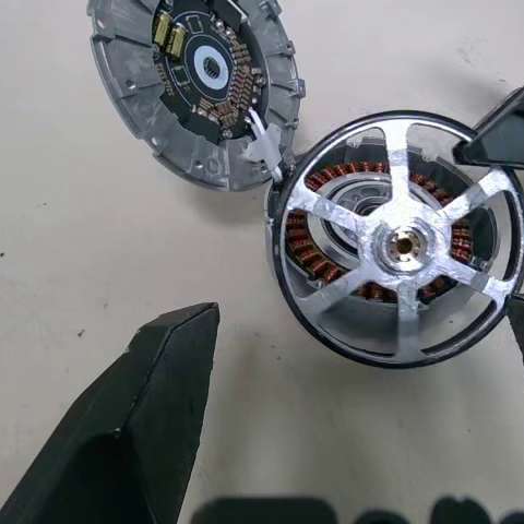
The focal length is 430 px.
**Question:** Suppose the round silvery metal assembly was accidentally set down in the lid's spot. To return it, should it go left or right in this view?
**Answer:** Right

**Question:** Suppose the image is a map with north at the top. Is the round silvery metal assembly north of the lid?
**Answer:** No

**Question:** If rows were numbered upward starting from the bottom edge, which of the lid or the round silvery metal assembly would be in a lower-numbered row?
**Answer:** The round silvery metal assembly

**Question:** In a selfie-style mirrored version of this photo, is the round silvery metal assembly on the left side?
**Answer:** Yes

